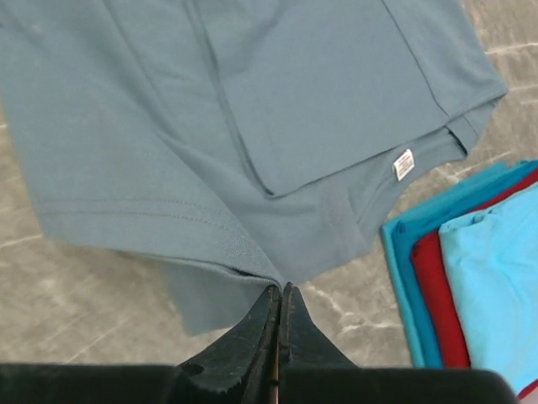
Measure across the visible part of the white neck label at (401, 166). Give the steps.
Real span: about 2.6 cm
Edge pixels: (395, 173), (413, 155)
Apparent span = sqrt((413 - 395)^2 + (173 - 155)^2) = 25 px
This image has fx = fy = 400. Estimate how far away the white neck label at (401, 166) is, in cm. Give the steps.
Depth = focal length * real span / apparent span = 400 * 2.6 / 25 = 41.6 cm
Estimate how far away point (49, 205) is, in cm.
22.9
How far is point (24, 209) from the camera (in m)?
0.275
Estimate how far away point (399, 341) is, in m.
0.443
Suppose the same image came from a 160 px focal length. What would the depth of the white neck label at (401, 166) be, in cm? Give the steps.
Depth = focal length * real span / apparent span = 160 * 2.6 / 25 = 16.6 cm
